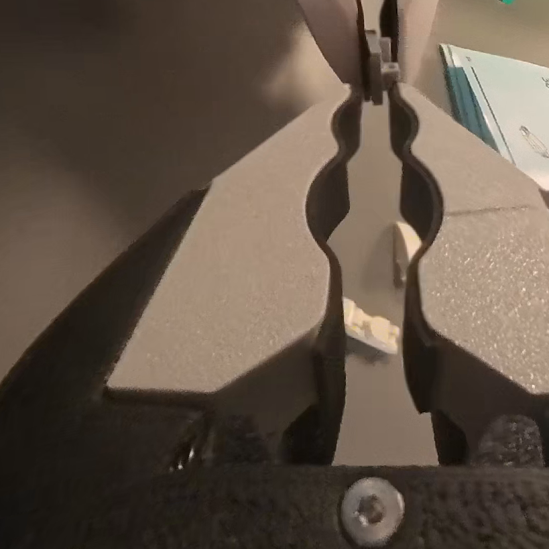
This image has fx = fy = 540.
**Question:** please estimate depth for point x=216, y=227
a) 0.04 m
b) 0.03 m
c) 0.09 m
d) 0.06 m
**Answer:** c

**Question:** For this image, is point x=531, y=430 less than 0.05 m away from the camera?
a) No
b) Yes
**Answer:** a

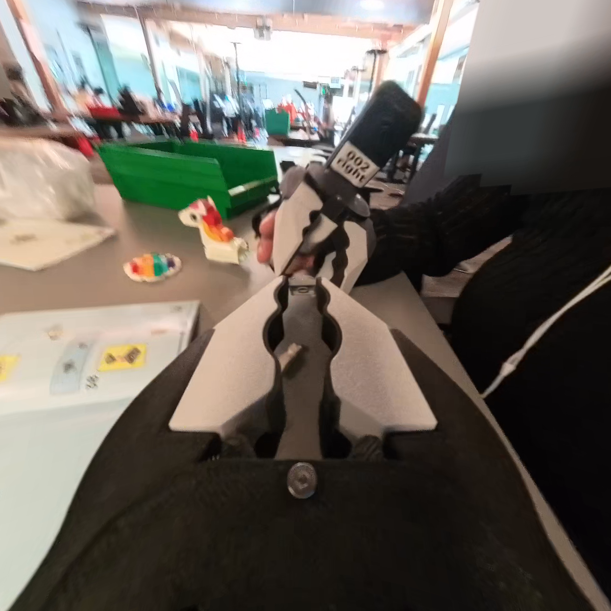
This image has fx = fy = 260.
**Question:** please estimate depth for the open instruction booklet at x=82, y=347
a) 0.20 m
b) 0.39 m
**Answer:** a

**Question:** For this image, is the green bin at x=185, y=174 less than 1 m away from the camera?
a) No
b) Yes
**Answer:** b

